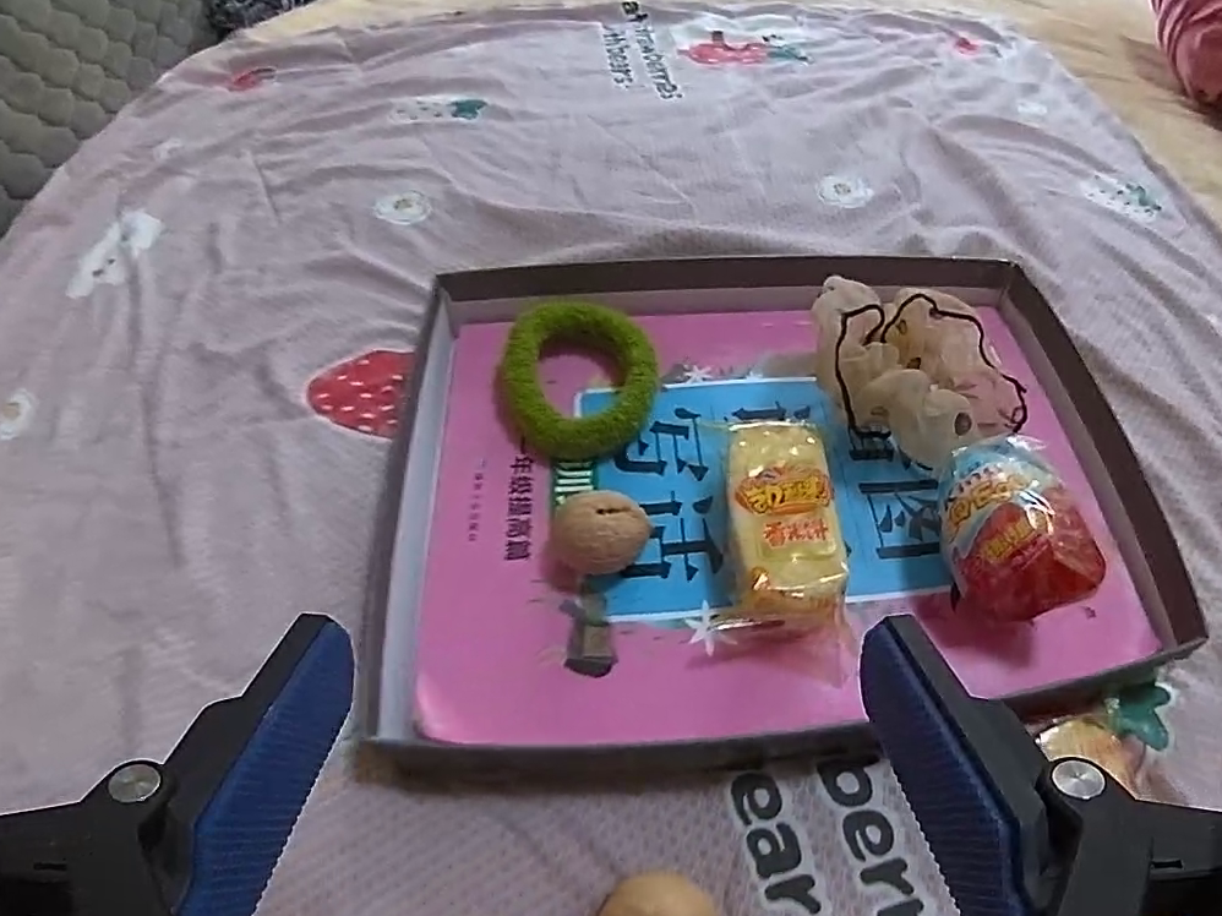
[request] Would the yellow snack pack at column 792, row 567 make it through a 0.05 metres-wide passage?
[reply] Yes.
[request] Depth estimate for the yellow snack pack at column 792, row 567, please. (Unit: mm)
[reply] 250 millimetres.
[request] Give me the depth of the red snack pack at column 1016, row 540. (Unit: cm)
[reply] 23.0 centimetres.
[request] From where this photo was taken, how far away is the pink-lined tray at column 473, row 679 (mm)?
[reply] 252 millimetres.
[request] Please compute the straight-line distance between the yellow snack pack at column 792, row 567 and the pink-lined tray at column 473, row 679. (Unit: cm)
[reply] 11.8 centimetres.
